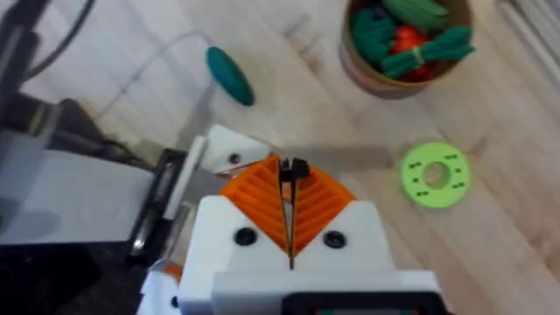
line length the bucket seen at (402, 44) to pixel (179, 76) - 29.5 cm
the bucket seen at (402, 44) distance to camera - 37.8 cm
sensor-to-pixel (371, 131) distance - 44.4 cm
depth reading for pixel (230, 88) - 42.1 cm
true distance pixel (122, 240) to pixel (444, 244) - 40.3 cm
pixel (65, 19) depth estimate - 44.8 cm
depth at pixel (179, 76) - 44.7 cm
